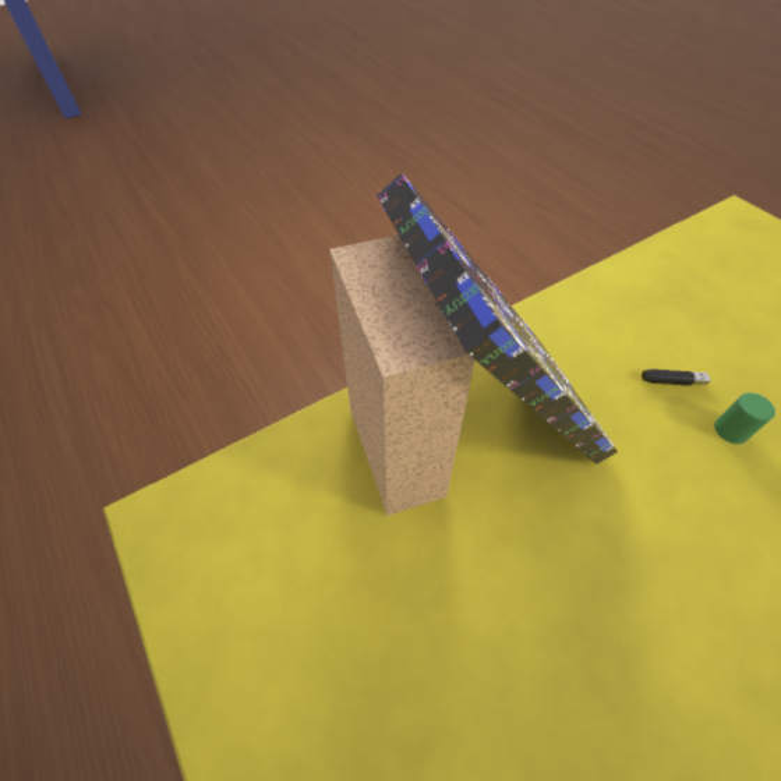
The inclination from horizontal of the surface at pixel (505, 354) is 90 degrees.
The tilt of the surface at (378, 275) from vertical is 90 degrees.
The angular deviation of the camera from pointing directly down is 36 degrees.
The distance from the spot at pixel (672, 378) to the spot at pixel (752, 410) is 5.9 centimetres.
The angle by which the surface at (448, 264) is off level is 36 degrees.
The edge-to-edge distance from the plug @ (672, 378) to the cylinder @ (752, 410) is 2.9 centimetres.
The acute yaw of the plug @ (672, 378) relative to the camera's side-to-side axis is 5 degrees.
